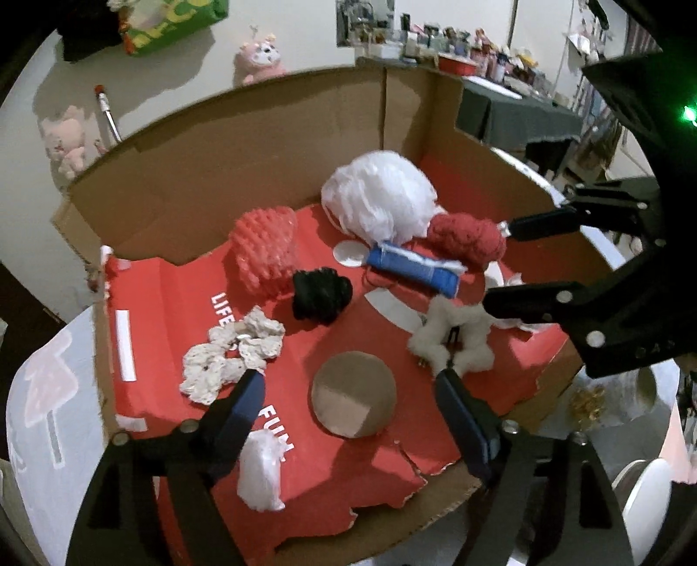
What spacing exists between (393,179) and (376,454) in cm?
18.9

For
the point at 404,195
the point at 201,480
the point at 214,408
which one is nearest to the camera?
the point at 201,480

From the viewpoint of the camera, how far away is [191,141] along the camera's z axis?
0.14 meters

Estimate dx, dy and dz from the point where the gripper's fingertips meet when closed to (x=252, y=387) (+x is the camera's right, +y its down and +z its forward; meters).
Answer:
(-0.039, -0.001, -0.032)

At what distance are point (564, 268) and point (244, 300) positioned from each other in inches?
11.12

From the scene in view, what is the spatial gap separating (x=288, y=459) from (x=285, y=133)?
0.785 feet

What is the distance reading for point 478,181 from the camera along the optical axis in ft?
0.77

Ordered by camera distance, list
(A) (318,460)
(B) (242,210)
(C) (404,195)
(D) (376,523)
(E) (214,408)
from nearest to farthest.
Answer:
(E) (214,408), (D) (376,523), (A) (318,460), (C) (404,195), (B) (242,210)

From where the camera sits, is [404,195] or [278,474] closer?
[278,474]

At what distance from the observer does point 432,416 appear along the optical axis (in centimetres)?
15.4

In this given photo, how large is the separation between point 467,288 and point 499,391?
8.9 centimetres

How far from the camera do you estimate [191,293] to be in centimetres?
20.4

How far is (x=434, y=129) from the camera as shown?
243 mm

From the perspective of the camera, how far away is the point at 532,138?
723 millimetres

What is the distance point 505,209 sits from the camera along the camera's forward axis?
221mm

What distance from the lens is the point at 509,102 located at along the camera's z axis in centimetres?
52.1

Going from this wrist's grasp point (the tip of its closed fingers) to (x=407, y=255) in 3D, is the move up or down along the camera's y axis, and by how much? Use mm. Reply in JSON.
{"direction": "up", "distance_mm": 71}

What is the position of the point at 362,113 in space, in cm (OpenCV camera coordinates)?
(1.2, -17.1, 19.8)

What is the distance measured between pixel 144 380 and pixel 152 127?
0.17m

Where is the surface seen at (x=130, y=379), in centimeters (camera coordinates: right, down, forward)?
(-14.6, 5.1, 12.8)

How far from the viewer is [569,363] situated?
142mm

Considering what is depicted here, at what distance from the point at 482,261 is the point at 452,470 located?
0.16 metres

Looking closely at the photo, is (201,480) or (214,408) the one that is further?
(214,408)

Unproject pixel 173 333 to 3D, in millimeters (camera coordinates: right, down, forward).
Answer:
(-131, 24, 168)

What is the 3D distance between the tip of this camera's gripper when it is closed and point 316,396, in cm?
3.9

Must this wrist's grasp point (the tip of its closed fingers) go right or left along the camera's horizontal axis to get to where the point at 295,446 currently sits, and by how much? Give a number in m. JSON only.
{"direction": "left", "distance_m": 0.033}

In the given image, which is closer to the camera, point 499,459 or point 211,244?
point 499,459
